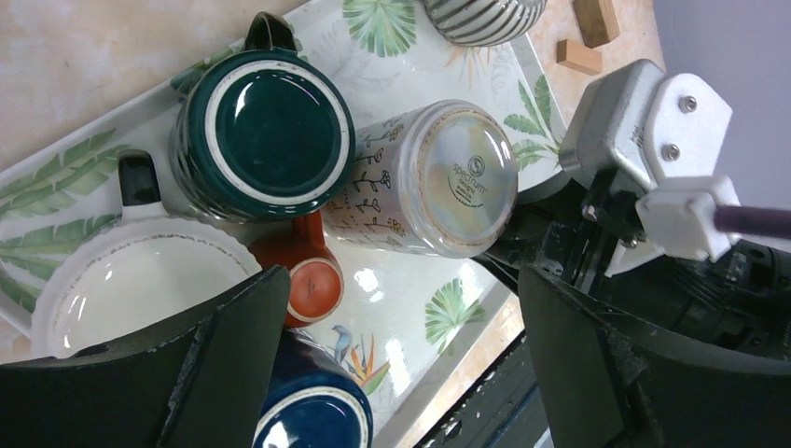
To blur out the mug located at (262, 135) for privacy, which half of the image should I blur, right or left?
Left.
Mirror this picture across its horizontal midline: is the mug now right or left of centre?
Left.
